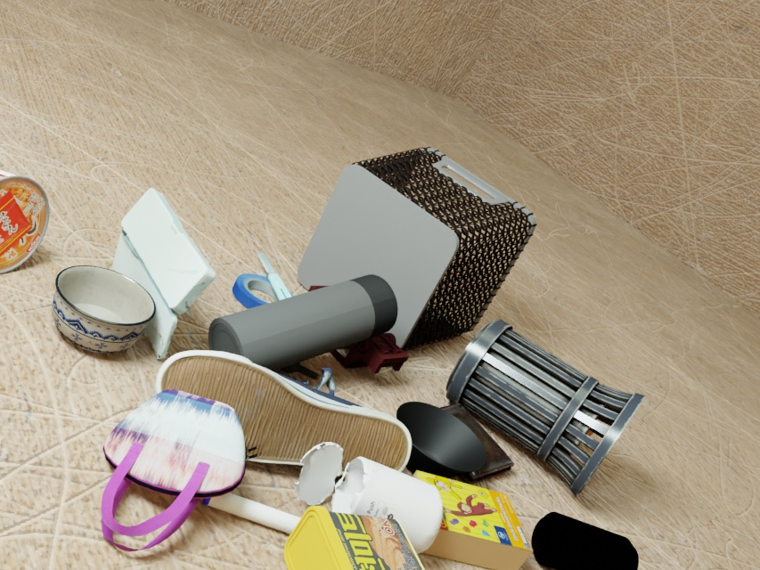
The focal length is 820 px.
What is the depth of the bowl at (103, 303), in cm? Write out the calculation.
Edges: (52, 308), (154, 308)
True size ≈ 11.7 cm
Size in pixels = 154 - 52 = 102 px
Distance from the camera = focal length · true size / size in pixels = 820 · 11.7 / 102 = 94.1 cm
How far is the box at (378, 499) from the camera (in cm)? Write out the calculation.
Edges: (301, 462), (441, 524)
True size ≈ 16.0 cm
Size in pixels = √((441 - 301)² + (524 - 462)²) = 153 px
Distance from the camera = focal length · true size / size in pixels = 820 · 16.0 / 153 = 85.8 cm
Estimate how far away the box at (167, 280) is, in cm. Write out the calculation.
Edges: (149, 189), (162, 359)
True size ≈ 20.8 cm
Size in pixels = √((162 - 149)² + (359 - 189)²) = 170 px
Distance from the camera = focal length · true size / size in pixels = 820 · 20.8 / 170 = 100.3 cm
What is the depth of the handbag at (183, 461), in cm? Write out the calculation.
Edges: (161, 390), (161, 541)
True size ≈ 14.1 cm
Size in pixels = 541 - 390 = 151 px
Distance from the camera = focal length · true size / size in pixels = 820 · 14.1 / 151 = 76.6 cm
